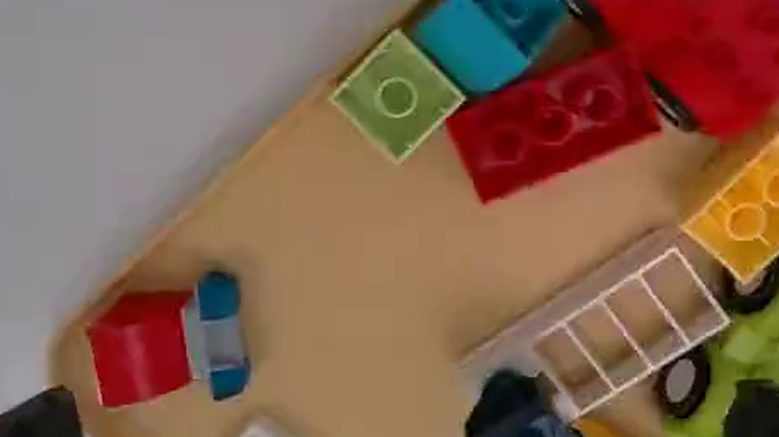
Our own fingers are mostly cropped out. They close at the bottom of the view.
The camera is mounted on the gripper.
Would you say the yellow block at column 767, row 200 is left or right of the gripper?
right
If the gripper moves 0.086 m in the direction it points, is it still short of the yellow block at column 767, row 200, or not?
yes
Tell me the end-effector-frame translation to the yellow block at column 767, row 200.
0.122 m right, 0.033 m down, 0.128 m forward
